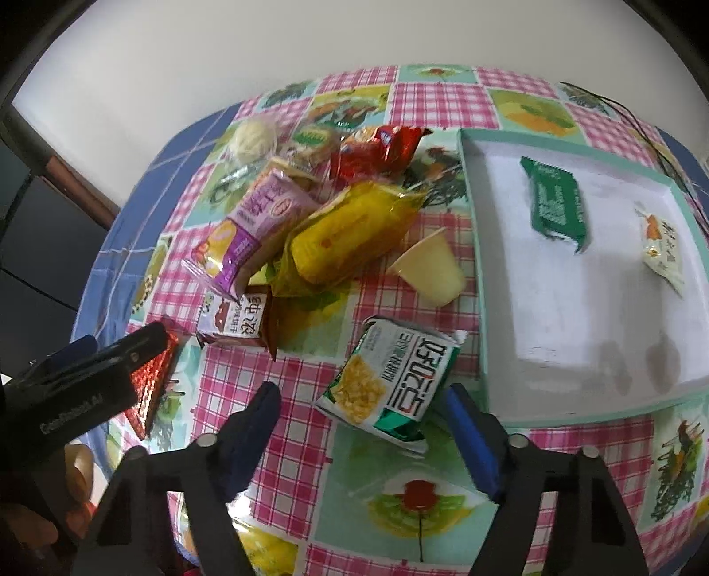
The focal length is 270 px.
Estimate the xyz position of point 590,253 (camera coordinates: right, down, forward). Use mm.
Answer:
(178, -45, 151)

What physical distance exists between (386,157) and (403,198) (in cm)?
6.0

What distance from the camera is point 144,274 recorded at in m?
0.271

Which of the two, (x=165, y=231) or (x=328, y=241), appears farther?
(x=165, y=231)

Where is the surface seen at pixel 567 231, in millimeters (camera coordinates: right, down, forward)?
(141, -54, 139)

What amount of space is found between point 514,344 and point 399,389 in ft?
0.259

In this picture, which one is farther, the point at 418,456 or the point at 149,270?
the point at 149,270

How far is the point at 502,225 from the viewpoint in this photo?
0.176m

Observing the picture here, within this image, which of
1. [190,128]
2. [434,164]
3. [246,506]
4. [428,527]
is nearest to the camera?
[428,527]

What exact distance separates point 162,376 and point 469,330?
0.850 ft

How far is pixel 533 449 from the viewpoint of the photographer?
0.065m

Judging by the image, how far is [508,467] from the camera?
0.206 ft

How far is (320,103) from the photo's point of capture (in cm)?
29.6

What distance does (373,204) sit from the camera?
0.153 meters

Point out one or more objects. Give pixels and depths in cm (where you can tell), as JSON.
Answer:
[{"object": "small white packet", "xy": [663, 247]}, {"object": "purple packet", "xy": [247, 221], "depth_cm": 16.4}, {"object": "green packet", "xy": [556, 208], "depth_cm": 14.2}, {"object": "round bun", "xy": [253, 136], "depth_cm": 24.9}, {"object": "red wrapper", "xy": [380, 150], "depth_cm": 17.9}, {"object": "tipped jelly cup", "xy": [429, 269], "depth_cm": 14.8}]

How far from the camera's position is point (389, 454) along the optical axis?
144 millimetres

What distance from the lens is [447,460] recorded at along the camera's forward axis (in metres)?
0.135

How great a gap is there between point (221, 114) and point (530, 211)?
583 mm
